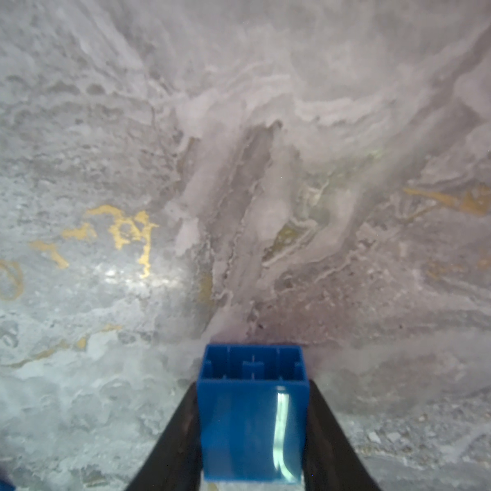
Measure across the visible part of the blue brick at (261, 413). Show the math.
Physical size ≈ 3.1 cm
Edges: (199, 412), (306, 414)
Size in the image = √((306 - 199)² + (414 - 412)²) = 107 px
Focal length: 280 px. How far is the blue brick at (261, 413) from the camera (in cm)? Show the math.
Depth = focal length × physical size / size in the image = 280 × 3.1 / 107 = 8.1 cm
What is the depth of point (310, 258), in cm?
8.3
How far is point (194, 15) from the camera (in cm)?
6.5
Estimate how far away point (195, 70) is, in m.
0.069
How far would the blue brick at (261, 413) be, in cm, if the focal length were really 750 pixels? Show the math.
Depth = focal length × physical size / size in the image = 750 × 3.1 / 107 = 21.7 cm
